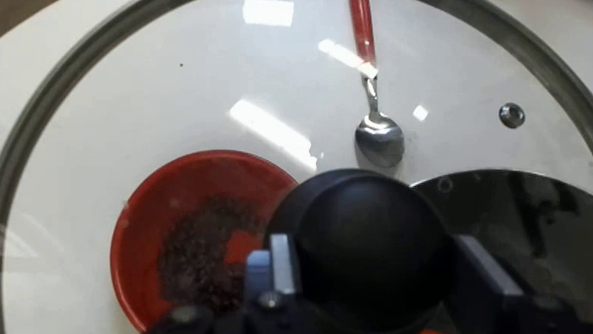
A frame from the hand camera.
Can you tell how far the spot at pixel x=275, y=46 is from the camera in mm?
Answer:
238 mm
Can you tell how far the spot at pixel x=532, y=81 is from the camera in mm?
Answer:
245 mm
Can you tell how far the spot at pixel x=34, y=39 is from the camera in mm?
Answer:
564 mm
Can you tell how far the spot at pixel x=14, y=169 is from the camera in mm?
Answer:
204 mm
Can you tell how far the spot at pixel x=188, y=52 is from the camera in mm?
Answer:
230 mm
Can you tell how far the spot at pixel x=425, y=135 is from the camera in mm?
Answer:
237 mm
